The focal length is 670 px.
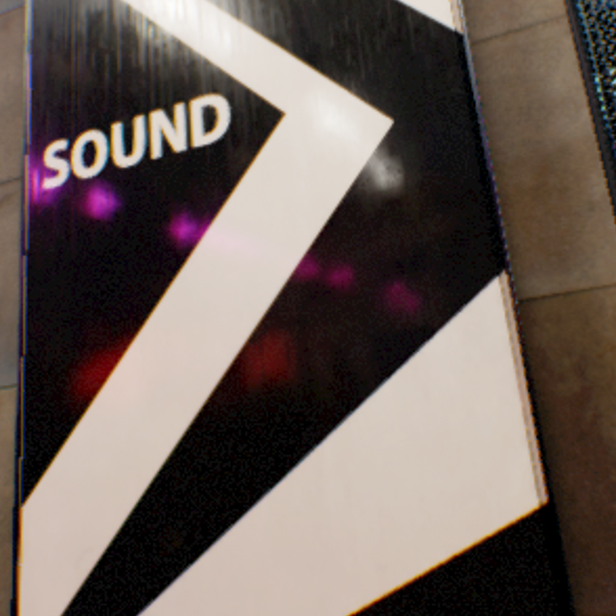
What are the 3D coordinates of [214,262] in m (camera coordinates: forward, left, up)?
(3.38, 0.43, 0.24)

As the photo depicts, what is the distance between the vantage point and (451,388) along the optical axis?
279cm

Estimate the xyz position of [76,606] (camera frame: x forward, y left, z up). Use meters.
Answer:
(3.63, 1.03, -1.33)

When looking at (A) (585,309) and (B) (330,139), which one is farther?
(A) (585,309)

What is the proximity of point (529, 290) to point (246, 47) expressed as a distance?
1959 mm

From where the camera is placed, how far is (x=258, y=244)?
326 centimetres

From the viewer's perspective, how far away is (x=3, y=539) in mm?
5108

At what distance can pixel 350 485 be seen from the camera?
2.99 meters

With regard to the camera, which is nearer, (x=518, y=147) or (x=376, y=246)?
(x=376, y=246)

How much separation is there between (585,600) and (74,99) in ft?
12.3

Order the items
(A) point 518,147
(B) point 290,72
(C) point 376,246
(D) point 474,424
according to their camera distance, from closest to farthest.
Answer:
(D) point 474,424 → (C) point 376,246 → (B) point 290,72 → (A) point 518,147

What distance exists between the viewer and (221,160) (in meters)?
3.40

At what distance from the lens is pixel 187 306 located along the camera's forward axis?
344cm

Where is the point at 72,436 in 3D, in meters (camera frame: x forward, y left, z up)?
(3.72, 1.14, -0.59)

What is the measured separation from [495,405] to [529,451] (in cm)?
21

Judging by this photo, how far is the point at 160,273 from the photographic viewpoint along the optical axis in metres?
3.53

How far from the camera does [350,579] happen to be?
2.97 metres

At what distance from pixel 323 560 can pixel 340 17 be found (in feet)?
7.99

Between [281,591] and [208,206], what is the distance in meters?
1.74

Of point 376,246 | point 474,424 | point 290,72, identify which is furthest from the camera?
point 290,72

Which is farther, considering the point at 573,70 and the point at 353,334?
the point at 573,70

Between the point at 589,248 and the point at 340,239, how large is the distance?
1336 millimetres

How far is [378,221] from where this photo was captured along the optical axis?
2971mm
